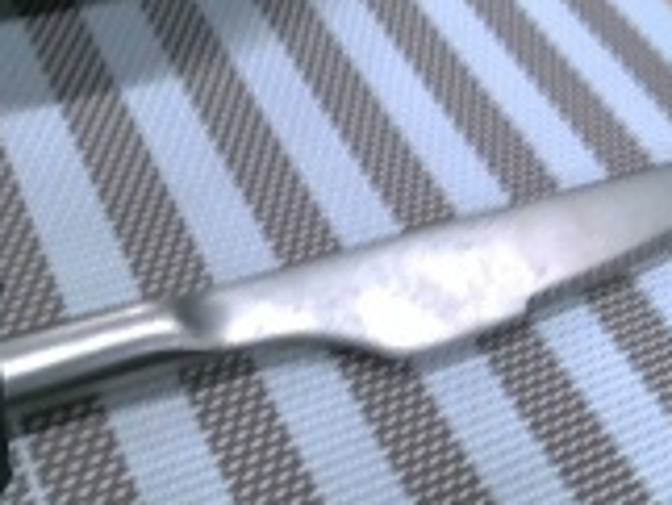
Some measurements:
The table knife at pixel (x=419, y=285) sits 0.144 m from the camera.
How much farther pixel (x=611, y=365) is than pixel (x=152, y=436) from the camera: 0.022 m.
In the real scene, pixel (x=498, y=365) and the table knife at pixel (x=419, y=285) are separated by 0.017 m, point to point.
In this image, the depth of pixel (x=548, y=335) is roughly 0.148 m.
The distance from pixel (x=611, y=365) to pixel (x=198, y=223) is 0.070 m.
The Euclidean distance from pixel (x=548, y=335) to pixel (x=152, y=436) measures 0.065 m.
